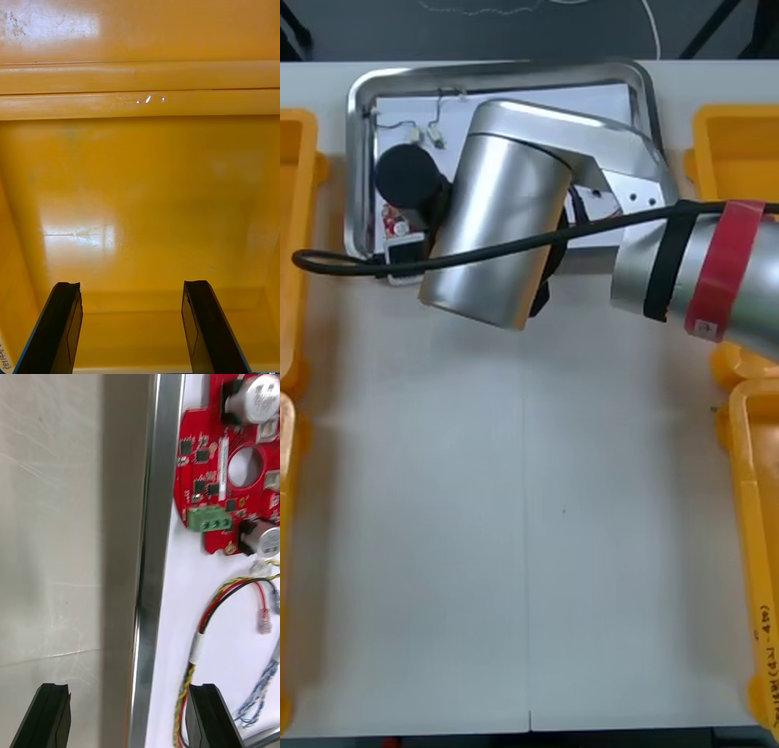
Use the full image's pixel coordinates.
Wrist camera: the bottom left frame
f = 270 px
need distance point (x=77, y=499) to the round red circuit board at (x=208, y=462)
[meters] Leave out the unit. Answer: 0.063
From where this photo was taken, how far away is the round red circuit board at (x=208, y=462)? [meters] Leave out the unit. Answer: 0.125
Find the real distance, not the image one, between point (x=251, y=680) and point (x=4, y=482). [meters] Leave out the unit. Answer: 0.219
